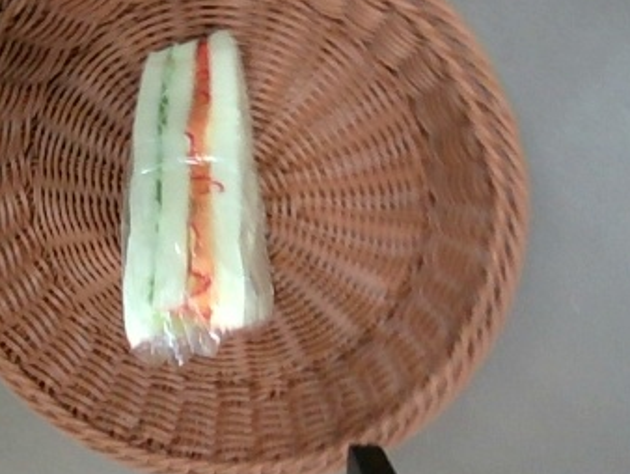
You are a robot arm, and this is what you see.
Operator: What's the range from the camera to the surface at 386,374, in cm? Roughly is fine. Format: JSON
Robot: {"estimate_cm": 39}
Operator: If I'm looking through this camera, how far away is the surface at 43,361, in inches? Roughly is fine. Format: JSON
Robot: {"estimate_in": 15}
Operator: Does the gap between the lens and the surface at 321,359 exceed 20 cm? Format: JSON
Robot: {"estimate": true}
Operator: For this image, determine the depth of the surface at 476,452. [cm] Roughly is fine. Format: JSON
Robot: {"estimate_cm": 44}
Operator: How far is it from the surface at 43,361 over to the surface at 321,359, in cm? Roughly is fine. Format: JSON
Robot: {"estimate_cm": 15}
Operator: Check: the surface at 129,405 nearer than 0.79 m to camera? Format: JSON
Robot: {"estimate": true}
